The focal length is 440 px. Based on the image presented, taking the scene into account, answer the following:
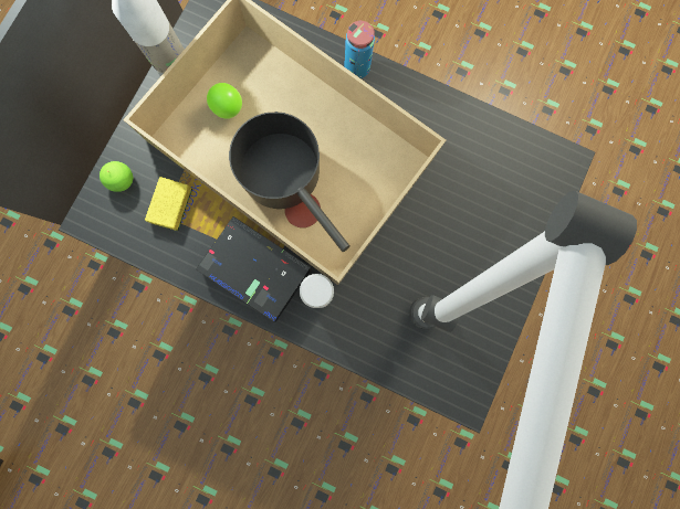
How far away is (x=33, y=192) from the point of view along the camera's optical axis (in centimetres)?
116.9

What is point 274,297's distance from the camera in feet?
3.334

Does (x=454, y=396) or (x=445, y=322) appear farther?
(x=454, y=396)

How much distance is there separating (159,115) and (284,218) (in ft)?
1.284

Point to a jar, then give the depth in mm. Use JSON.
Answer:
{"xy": [359, 48], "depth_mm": 1000}

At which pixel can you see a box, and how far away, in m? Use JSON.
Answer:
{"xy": [253, 268], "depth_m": 1.023}

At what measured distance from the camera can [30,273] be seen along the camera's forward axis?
1685mm

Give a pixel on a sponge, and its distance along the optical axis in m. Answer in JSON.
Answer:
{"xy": [168, 203], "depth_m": 1.052}

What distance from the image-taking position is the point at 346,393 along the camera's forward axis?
1.654 metres

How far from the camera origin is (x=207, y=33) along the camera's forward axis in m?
1.030

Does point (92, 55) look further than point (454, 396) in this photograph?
Yes

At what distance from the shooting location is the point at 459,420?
3.409 ft

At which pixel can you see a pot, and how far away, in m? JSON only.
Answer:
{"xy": [280, 165], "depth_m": 1.094}

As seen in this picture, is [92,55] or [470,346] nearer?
[470,346]

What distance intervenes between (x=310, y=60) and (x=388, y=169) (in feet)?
1.067

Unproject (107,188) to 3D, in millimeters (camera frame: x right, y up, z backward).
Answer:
(-546, 156, -1045)

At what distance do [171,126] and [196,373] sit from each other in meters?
0.944

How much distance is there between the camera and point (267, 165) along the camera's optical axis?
1.093 metres

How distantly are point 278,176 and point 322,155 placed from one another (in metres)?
0.122

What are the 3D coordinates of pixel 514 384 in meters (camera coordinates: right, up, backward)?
(0.654, -0.488, -1.670)

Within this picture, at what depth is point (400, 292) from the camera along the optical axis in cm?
107.2
